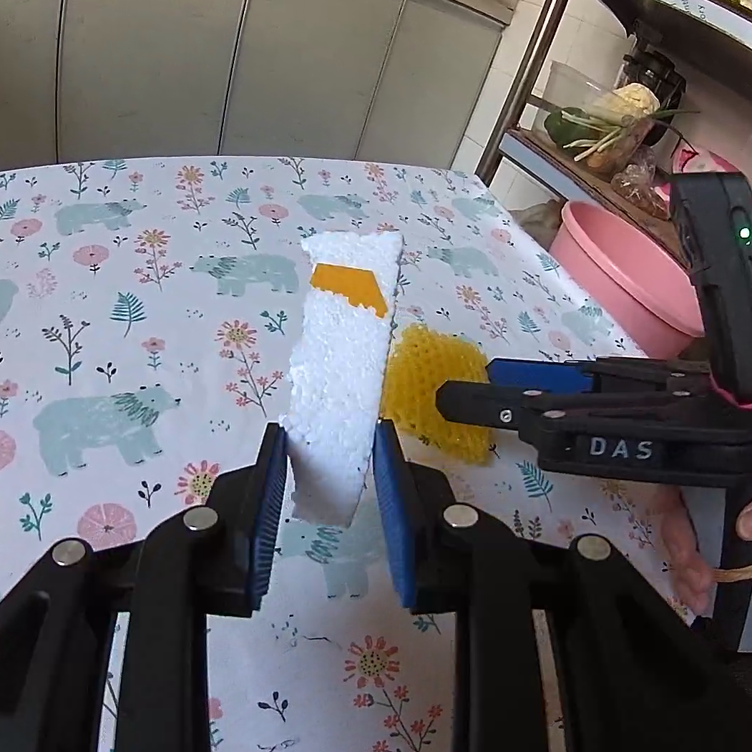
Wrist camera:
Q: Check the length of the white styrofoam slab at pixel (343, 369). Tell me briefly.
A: 94 mm or so.
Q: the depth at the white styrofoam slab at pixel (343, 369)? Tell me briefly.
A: Close to 130 mm.
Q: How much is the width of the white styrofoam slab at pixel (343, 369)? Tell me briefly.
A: Looks like 28 mm.
